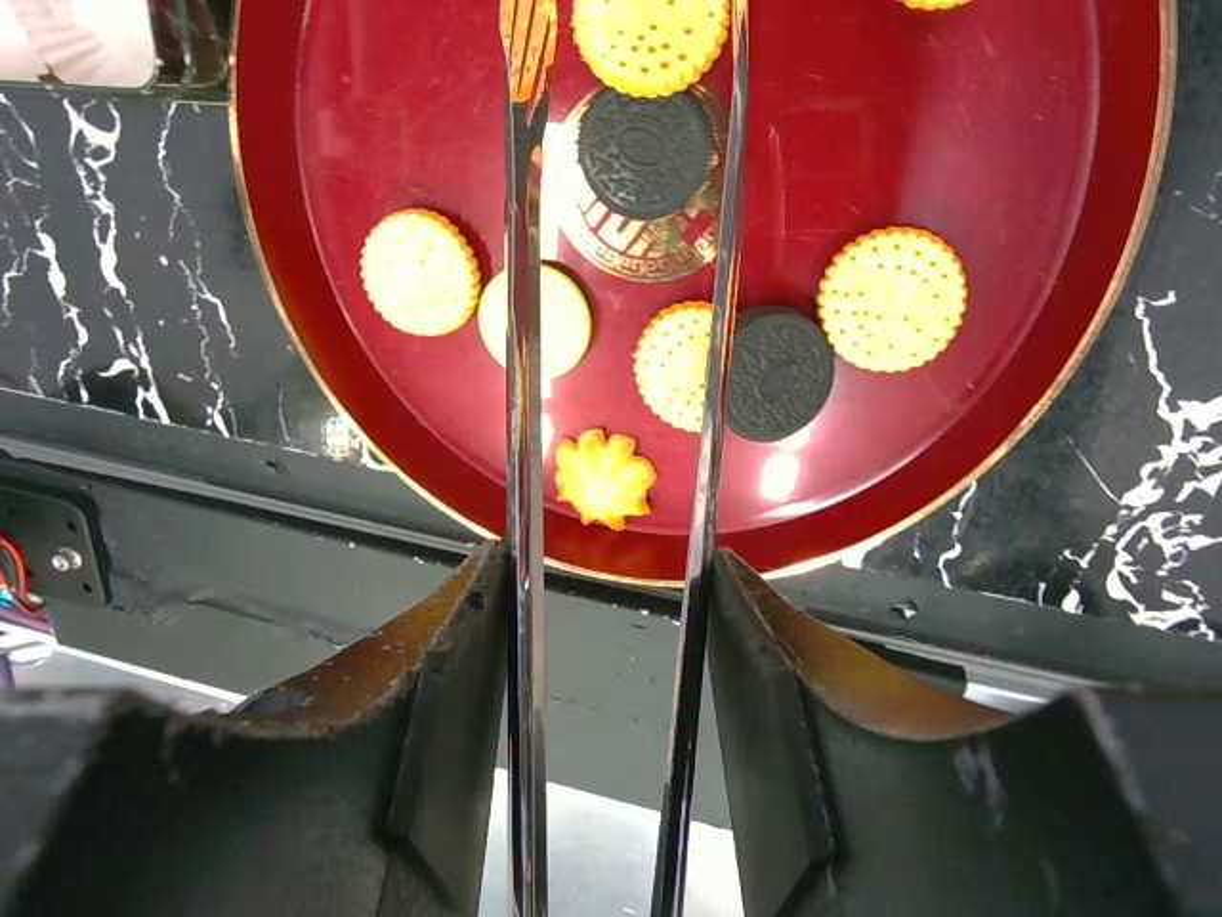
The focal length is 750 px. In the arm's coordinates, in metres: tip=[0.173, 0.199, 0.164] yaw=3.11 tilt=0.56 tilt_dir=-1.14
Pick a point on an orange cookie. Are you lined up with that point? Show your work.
Orange cookie: at (604, 478)
Spot straight below the gripper: (724, 375)
Offset right in the image: about -0.046 m
Offset up in the image: about -0.042 m
Image right, in the arm's axes = (cos(yaw), sin(yaw)) = (cos(3.11), sin(3.11)) = (-1.000, 0.032)
Image up, in the arm's axes = (-sin(yaw), cos(yaw)) = (-0.032, -1.000)
Move = offset right * image right + offset up * image up = -0.046 * (-1.000, 0.032) + (-0.042) * (-0.032, -1.000) = (0.047, 0.041) m
Goal = tip + move = (0.173, 0.199) + (0.047, 0.041) = (0.220, 0.240) m
Distance to move = sqrt(0.047^2 + 0.041^2) = 0.062 m
Lined up (within 0.02 m)? 0.062 >= 0.02, so no
